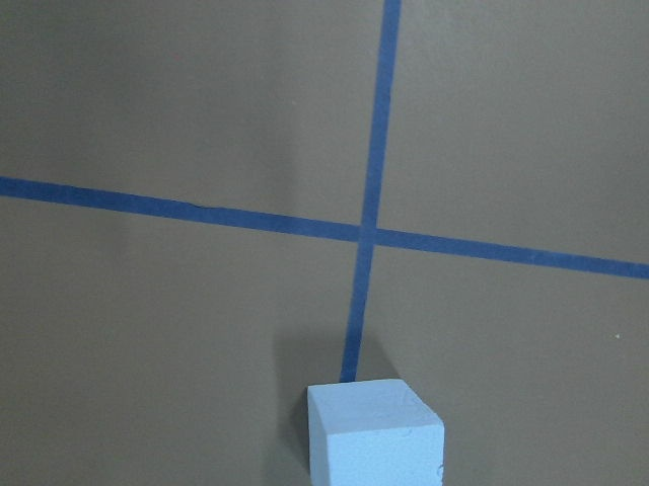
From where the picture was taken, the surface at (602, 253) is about 0.31 m away.
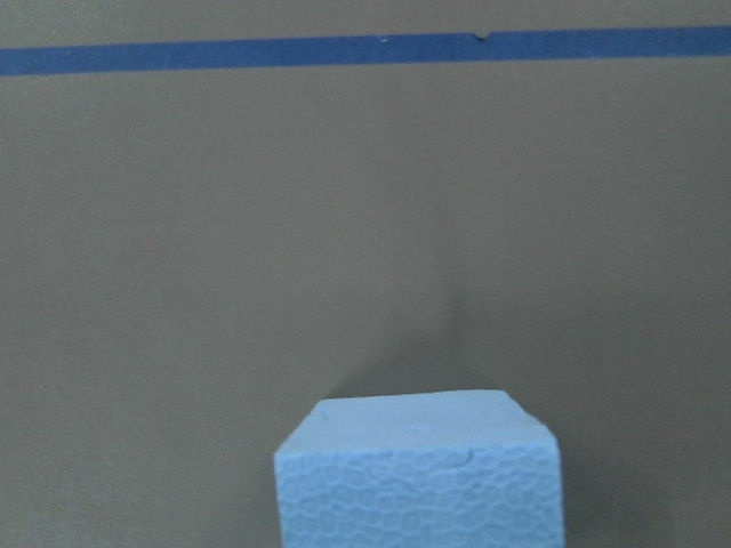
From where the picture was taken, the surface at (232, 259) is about 0.19 m away.
